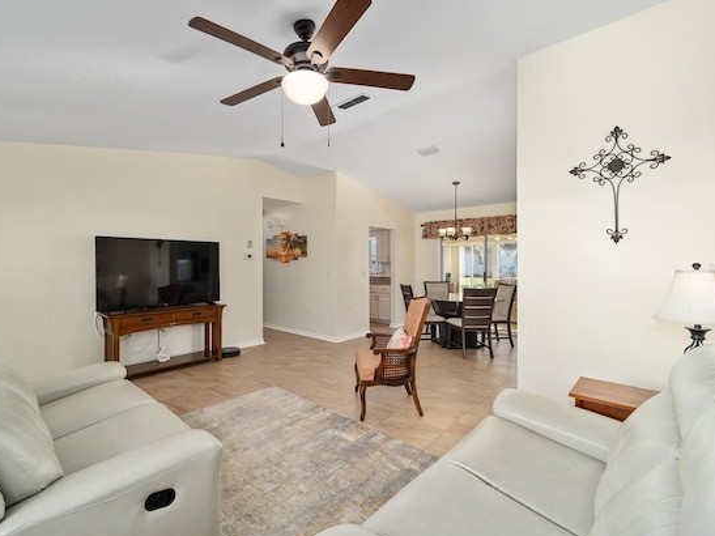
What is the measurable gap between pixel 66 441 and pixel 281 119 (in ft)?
10.6

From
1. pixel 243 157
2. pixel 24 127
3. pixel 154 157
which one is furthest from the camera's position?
pixel 243 157

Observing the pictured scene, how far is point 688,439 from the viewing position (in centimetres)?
98

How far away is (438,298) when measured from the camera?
577 centimetres

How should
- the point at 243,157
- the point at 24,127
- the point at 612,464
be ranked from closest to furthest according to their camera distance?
the point at 612,464 < the point at 24,127 < the point at 243,157

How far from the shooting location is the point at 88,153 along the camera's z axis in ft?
12.5

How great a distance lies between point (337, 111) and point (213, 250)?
2429 mm

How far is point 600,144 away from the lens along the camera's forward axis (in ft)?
8.20

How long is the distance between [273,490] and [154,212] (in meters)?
3.74

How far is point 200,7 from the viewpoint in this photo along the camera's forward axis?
6.30 ft

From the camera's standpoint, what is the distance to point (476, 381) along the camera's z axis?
3.91m

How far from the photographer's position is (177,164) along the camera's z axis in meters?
4.49

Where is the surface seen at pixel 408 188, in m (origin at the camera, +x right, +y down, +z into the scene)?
(0.90, -1.44, 6.41)

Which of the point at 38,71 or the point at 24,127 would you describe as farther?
the point at 24,127

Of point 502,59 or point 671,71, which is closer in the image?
point 671,71

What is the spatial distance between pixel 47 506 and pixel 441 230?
20.4 feet

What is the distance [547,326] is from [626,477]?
5.83ft

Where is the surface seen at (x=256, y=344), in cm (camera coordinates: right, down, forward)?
(-160, 120, 540)

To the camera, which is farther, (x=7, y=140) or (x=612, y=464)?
(x=7, y=140)

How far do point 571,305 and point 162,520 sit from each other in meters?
2.74

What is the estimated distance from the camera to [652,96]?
2.32 meters

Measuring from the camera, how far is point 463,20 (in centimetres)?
232

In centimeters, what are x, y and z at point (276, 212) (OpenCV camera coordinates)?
(-162, -110, 680)
